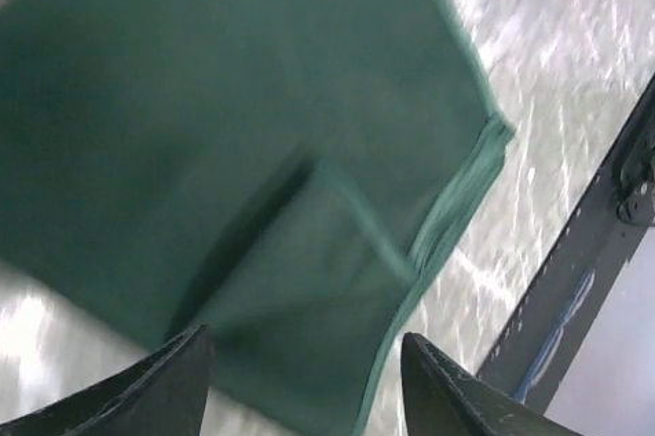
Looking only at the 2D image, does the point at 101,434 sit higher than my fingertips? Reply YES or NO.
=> NO
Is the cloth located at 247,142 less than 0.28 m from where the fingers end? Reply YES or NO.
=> YES
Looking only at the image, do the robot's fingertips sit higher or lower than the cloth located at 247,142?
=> lower
